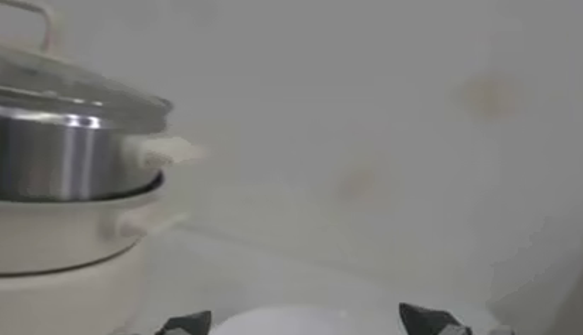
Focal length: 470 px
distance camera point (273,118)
It's 73.5 centimetres away.
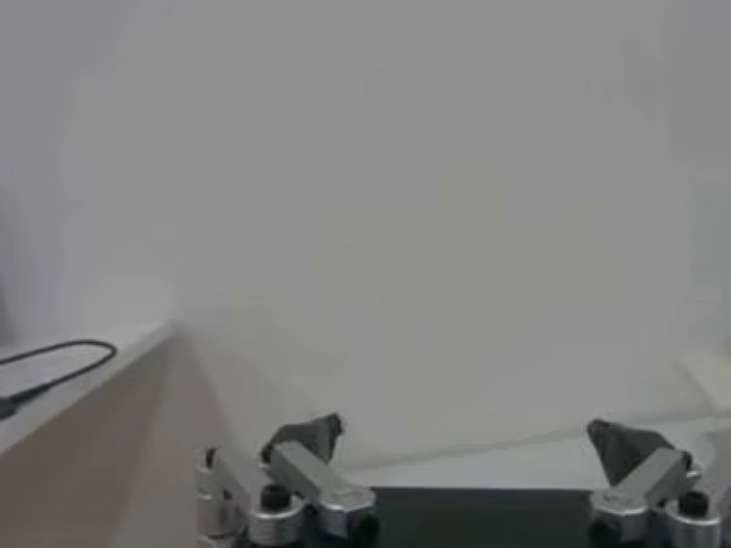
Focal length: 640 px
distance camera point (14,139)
It's 67.8 centimetres away.
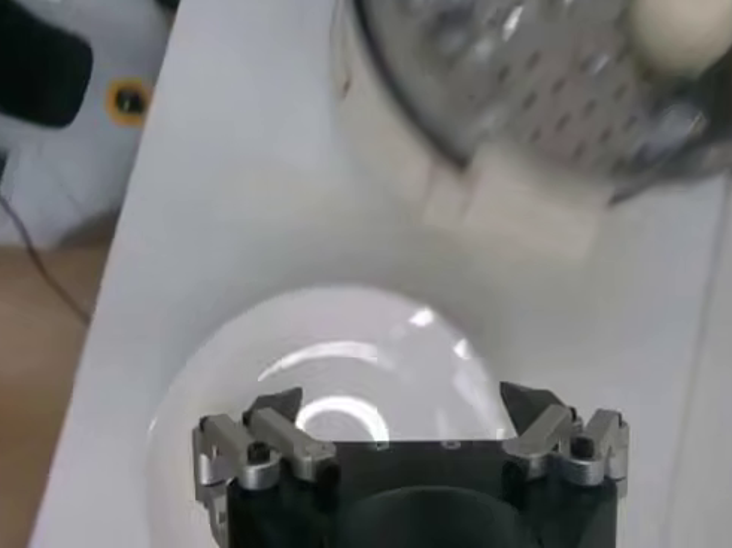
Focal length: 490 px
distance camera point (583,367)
It's 48.7 centimetres away.
